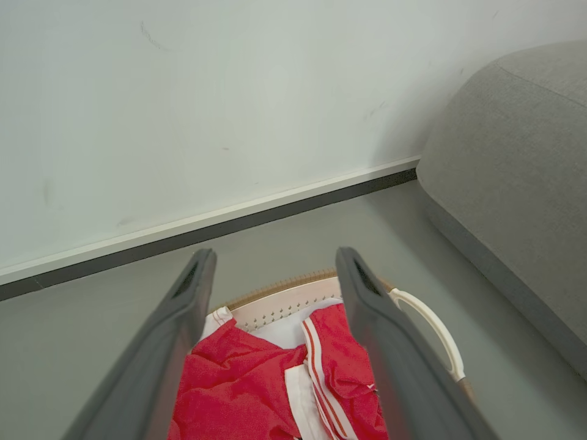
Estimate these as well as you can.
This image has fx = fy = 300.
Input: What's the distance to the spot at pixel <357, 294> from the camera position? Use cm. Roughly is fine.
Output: Around 8 centimeters.
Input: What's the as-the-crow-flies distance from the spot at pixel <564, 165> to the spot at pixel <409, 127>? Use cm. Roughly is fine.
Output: Around 33 centimeters.
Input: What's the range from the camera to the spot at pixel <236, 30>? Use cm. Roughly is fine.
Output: Around 40 centimeters.
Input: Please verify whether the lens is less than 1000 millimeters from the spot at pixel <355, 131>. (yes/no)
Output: Yes.
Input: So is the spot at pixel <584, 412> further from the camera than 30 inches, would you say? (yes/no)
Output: No.
